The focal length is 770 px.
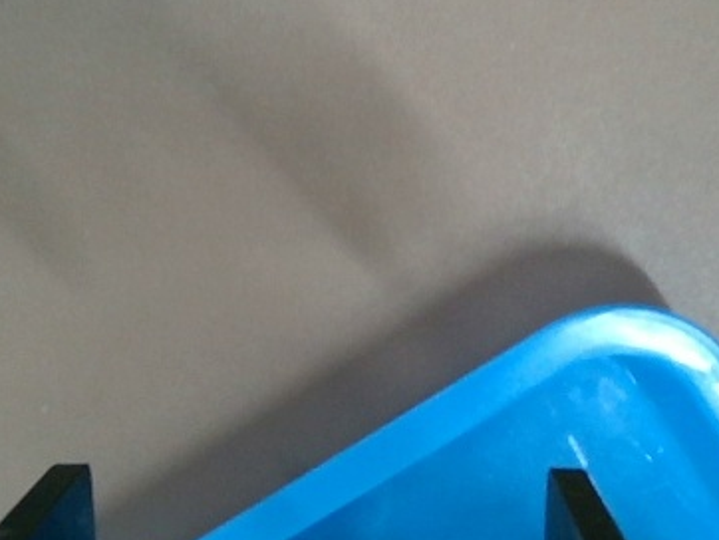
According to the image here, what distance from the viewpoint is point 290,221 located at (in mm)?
226

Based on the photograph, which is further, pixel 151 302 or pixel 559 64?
pixel 151 302

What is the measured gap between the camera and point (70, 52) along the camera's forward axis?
0.213m

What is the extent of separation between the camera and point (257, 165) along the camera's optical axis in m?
0.221

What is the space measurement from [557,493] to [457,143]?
0.354 ft

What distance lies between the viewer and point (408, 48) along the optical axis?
210 mm

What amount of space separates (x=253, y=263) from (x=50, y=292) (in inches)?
2.48

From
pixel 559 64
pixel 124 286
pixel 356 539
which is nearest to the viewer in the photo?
pixel 559 64

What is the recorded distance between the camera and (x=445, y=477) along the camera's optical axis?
0.810ft

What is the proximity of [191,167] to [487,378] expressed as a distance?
0.102 m

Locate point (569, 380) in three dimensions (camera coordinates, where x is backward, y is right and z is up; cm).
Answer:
(-23.6, 6.4, -3.3)

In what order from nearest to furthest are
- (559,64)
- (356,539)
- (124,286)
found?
(559,64) → (124,286) → (356,539)

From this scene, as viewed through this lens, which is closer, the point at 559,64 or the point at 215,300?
the point at 559,64

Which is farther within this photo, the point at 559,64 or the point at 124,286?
the point at 124,286

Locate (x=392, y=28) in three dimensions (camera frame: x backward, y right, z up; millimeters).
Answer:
(-209, 9, 67)

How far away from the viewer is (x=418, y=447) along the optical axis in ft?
0.694

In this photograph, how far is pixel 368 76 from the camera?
213mm

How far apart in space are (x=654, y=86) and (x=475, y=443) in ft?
0.392

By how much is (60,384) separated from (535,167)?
0.524 feet

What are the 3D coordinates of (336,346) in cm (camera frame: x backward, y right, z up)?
(-23.7, -0.7, -2.3)

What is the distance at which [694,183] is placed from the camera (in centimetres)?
21.9

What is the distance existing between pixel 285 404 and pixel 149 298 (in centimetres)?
5.3

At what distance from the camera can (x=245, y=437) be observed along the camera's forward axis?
0.247 m
